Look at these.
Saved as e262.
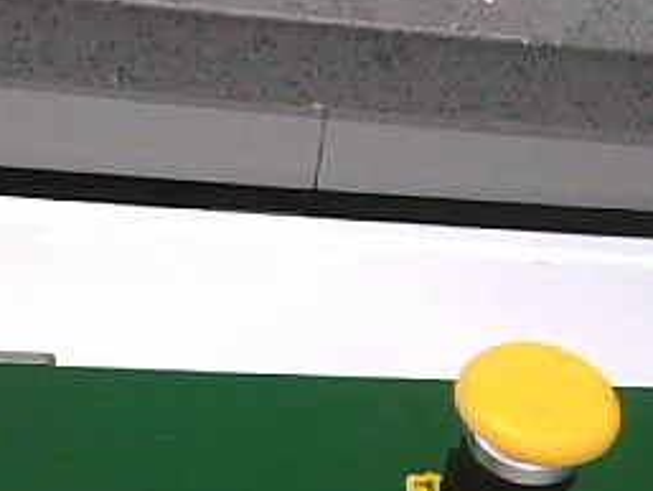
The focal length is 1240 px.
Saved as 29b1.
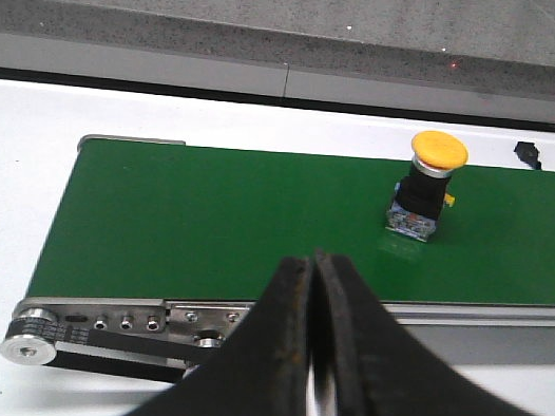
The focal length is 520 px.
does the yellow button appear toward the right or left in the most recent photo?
right
